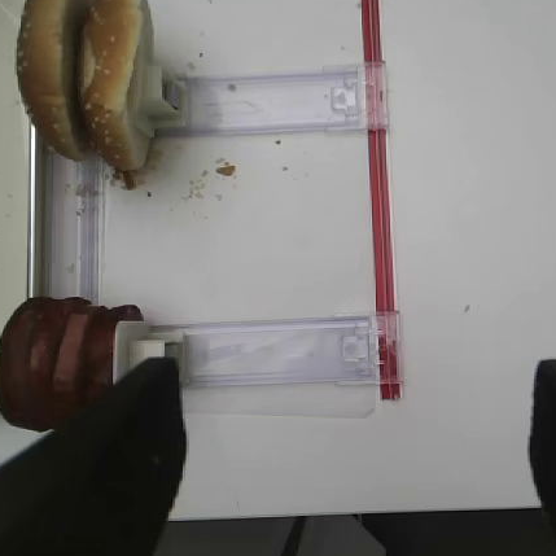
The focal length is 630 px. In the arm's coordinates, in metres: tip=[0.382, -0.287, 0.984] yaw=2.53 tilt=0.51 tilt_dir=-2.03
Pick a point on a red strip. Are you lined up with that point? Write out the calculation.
Red strip: pixel (371, 13)
Spot straight below the gripper: (389, 345)
Offset right in the picture ~ -0.010 m
Offset up in the picture ~ 0.191 m
Picture right, in the arm's axes = (cos(yaw), sin(yaw)) = (cos(2.53), sin(2.53)) = (-0.819, 0.574)
Picture up, in the arm's axes = (-sin(yaw), cos(yaw)) = (-0.574, -0.819)
Move = offset right * picture right + offset up * picture up = -0.010 * (-0.819, 0.574) + 0.191 * (-0.574, -0.819) = (-0.101, -0.162) m
Goal = tip + move = (0.382, -0.287) + (-0.101, -0.162) = (0.281, -0.449) m
Distance to move = sqrt((-0.101)**2 + (-0.162)**2) = 0.191 m
Lined up (within 0.02 m)? 0.191 >= 0.02, so no
